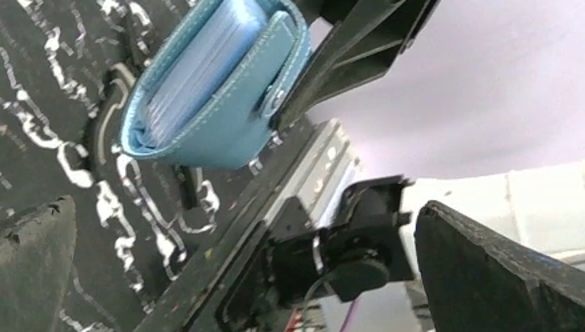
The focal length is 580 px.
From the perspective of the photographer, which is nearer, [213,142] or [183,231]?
[213,142]

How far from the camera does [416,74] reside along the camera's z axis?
72.0 cm

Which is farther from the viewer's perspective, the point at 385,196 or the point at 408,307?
the point at 408,307

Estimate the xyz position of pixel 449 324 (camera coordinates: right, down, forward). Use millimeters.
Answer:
(34, 34, 129)

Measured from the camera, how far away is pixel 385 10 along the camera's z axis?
254 millimetres

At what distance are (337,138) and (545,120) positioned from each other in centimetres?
25.5

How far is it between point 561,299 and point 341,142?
0.710 metres

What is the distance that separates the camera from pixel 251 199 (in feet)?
1.875

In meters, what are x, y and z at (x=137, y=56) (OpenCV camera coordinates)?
(-0.133, -0.094, 0.484)

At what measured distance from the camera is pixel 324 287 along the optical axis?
20.26 inches

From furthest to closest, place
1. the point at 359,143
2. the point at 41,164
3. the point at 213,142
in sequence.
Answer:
the point at 359,143
the point at 41,164
the point at 213,142

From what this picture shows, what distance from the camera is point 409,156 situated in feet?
2.563

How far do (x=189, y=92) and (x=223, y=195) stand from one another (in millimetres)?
350

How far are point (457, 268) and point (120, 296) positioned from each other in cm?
31.9

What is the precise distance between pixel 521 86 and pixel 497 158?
100 millimetres

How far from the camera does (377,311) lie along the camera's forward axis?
726 mm

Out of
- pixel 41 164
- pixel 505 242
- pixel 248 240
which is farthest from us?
pixel 248 240

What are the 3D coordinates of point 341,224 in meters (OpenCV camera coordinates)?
(0.040, 0.048, 0.488)

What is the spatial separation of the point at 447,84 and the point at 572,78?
13.6cm

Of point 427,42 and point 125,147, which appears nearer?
point 125,147

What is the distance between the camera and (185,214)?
1.579 feet

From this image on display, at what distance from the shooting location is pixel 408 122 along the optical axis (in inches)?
29.76

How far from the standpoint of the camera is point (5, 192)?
1.125 feet
